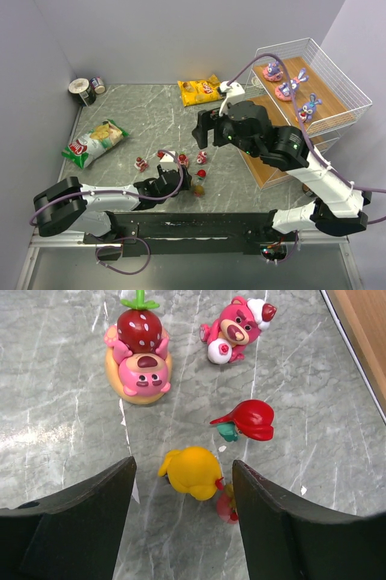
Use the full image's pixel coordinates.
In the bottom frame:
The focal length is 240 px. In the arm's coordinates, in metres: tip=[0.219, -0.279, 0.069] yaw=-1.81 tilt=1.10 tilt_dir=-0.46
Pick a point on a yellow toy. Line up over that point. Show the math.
Yellow toy: pixel (191, 472)
Where the gripper would land: (173, 465)
Offset right in the picture ≈ 0.010 m
Offset up in the picture ≈ -0.004 m
Picture right, in the arm's axes = (cos(yaw), sin(yaw)) = (cos(-1.81), sin(-1.81)) = (-0.237, -0.972)
Picture up, in the arm's axes = (-sin(yaw), cos(yaw)) = (0.972, -0.237)
Move = offset right · picture right + offset up · picture up = 0.010 · (-0.237, -0.972) + (-0.004) · (0.972, -0.237) = (-0.006, -0.009) m
Target = tip + move = (0.219, -0.279) + (-0.006, -0.009) = (0.213, -0.288) m
Distance to move = √((-0.006)² + (-0.009)²) = 0.011 m
Lined up before the move (within 0.02 m)? 0.011 < 0.02, so yes
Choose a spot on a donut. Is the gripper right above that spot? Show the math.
Donut: pixel (140, 357)
Where the gripper would land: (173, 465)
Offset right in the picture ≈ -0.027 m
Offset up in the picture ≈ 0.075 m
Picture right, in the arm's axes = (cos(yaw), sin(yaw)) = (cos(-1.81), sin(-1.81)) = (-0.237, -0.972)
Picture up, in the arm's axes = (-sin(yaw), cos(yaw)) = (0.972, -0.237)
Move = offset right · picture right + offset up · picture up = -0.027 · (-0.237, -0.972) + 0.075 · (0.972, -0.237) = (0.079, 0.008) m
Target = tip + move = (0.219, -0.279) + (0.079, 0.008) = (0.298, -0.271) m
Distance to move = √(0.079² + 0.008²) = 0.079 m
Lined up (within 0.02 m)? 0.079 ≥ 0.02, so no
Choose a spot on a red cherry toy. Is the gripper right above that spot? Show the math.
Red cherry toy: pixel (250, 419)
Where the gripper would land: (173, 465)
Offset right in the picture ≈ 0.060 m
Offset up in the picture ≈ 0.037 m
Picture right, in the arm's axes = (cos(yaw), sin(yaw)) = (cos(-1.81), sin(-1.81)) = (-0.237, -0.972)
Picture up, in the arm's axes = (-sin(yaw), cos(yaw)) = (0.972, -0.237)
Move = offset right · picture right + offset up · picture up = 0.060 · (-0.237, -0.972) + 0.037 · (0.972, -0.237) = (0.022, -0.067) m
Target = tip + move = (0.219, -0.279) + (0.022, -0.067) = (0.241, -0.346) m
Distance to move = √(0.022² + (-0.067)²) = 0.071 m
Lined up (within 0.02 m)? 0.071 ≥ 0.02, so no
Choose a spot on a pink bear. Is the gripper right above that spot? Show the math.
Pink bear: pixel (236, 329)
Where the gripper would land: (173, 465)
Offset right in the picture ≈ 0.046 m
Offset up in the picture ≈ 0.110 m
Picture right, in the arm's axes = (cos(yaw), sin(yaw)) = (cos(-1.81), sin(-1.81)) = (-0.237, -0.972)
Picture up, in the arm's axes = (-sin(yaw), cos(yaw)) = (0.972, -0.237)
Move = offset right · picture right + offset up · picture up = 0.046 · (-0.237, -0.972) + 0.110 · (0.972, -0.237) = (0.096, -0.071) m
Target = tip + move = (0.219, -0.279) + (0.096, -0.071) = (0.315, -0.350) m
Distance to move = √(0.096² + (-0.071)²) = 0.119 m
Lined up (within 0.02 m)? 0.119 ≥ 0.02, so no
